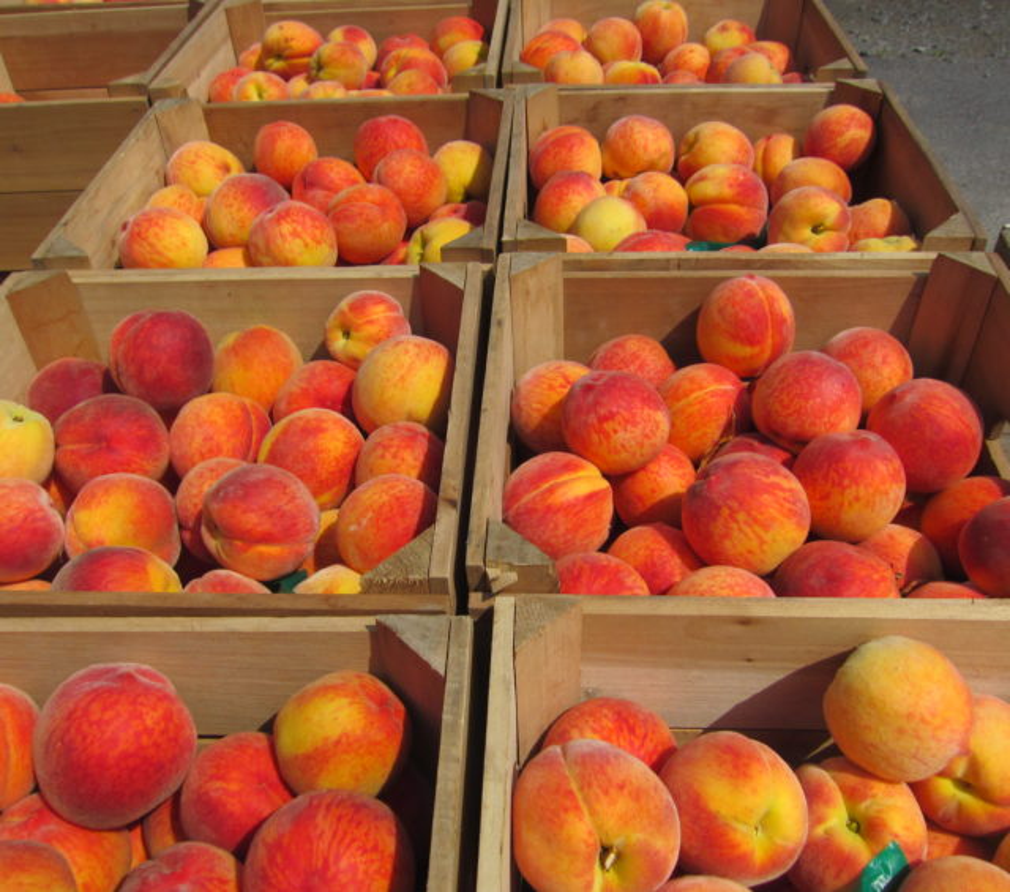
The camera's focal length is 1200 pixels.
1. Set the gripper width for the ripe peach seen at (x=898, y=709): how wide is it? Tell me briefly.
Somewhere near 3.0 in.
2. longest dimension the peach seen at (x=330, y=847)
Tell me briefly.
Probably 2.9 in.
